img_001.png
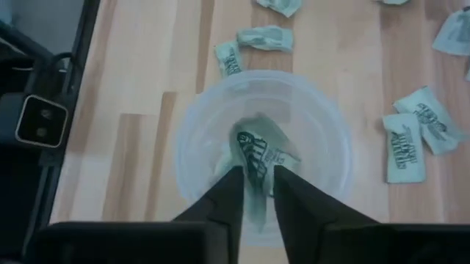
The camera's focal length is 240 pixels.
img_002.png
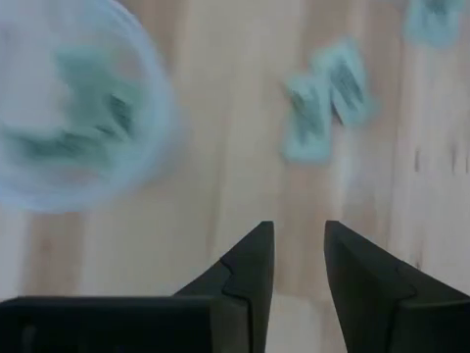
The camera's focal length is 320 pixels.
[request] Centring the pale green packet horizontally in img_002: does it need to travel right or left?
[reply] left
